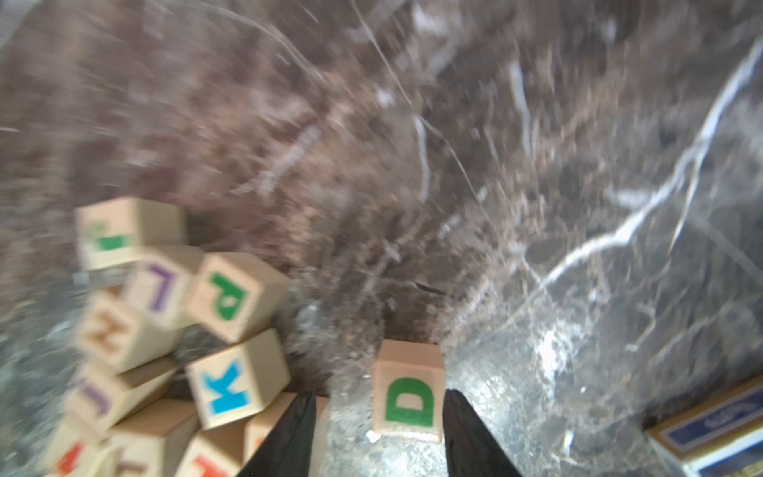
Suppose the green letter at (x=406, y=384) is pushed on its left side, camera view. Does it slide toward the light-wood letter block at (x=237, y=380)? No.
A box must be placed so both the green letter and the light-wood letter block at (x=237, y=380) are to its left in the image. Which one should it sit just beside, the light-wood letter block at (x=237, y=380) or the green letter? The green letter.
